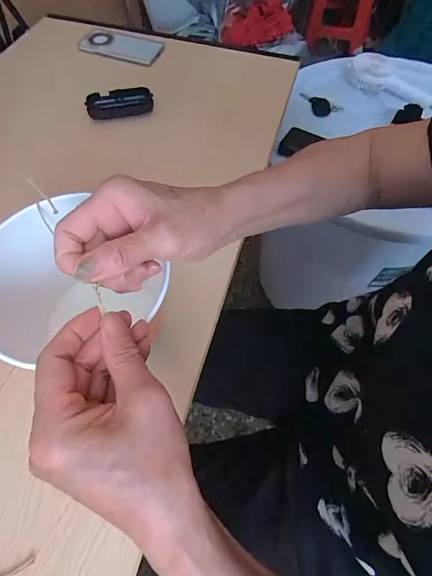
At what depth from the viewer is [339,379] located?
1.238 feet

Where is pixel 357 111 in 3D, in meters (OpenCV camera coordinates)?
(0.330, -0.418, 0.780)

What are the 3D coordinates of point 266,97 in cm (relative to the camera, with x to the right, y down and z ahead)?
(10.9, -42.3, 72.2)

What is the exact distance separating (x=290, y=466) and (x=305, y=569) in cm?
11.4

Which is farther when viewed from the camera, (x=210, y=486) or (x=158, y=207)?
(x=210, y=486)

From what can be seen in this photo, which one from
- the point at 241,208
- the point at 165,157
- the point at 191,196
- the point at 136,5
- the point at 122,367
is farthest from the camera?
the point at 136,5

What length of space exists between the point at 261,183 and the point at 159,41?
0.576 metres

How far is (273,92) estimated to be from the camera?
2.341ft

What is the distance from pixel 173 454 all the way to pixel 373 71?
0.951 metres

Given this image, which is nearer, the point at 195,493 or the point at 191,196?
the point at 195,493

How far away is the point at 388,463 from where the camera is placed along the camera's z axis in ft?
0.822

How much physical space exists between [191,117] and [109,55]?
20.5cm

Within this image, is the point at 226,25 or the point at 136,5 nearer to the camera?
the point at 226,25

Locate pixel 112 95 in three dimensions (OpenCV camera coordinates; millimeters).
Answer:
(-184, -342, 564)

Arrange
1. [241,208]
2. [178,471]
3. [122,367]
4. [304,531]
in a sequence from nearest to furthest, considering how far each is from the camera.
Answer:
1. [178,471]
2. [122,367]
3. [241,208]
4. [304,531]

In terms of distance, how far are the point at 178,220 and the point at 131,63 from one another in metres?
0.606

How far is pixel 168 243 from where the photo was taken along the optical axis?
21.5cm

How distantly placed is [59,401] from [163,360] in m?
0.212

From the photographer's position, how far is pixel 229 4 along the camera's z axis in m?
1.058

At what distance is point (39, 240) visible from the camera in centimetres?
30.0

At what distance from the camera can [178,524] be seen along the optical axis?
0.583 ft

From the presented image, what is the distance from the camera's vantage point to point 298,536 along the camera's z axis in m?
0.477

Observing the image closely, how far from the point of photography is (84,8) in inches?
47.40
